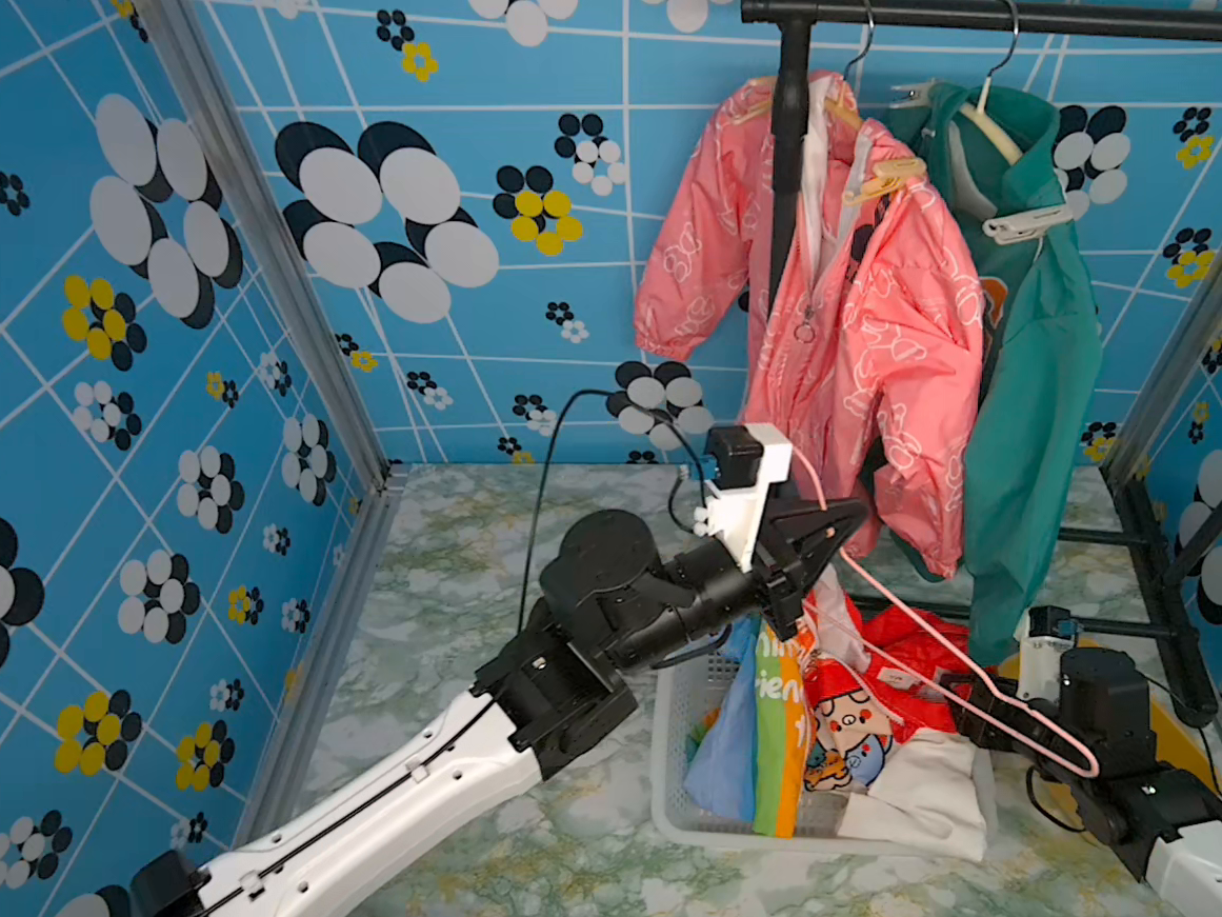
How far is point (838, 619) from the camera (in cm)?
83.1
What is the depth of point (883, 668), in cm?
84.3
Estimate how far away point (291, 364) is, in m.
1.033
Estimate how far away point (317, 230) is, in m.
0.958
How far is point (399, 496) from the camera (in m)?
1.204
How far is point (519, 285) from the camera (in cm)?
102.6
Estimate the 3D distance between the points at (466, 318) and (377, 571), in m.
0.380
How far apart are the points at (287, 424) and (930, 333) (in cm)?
83.5
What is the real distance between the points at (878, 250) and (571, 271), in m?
0.481
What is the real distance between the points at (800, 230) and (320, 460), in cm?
77.5
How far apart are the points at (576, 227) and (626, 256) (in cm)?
7.1
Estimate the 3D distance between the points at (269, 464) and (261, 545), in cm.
10.5
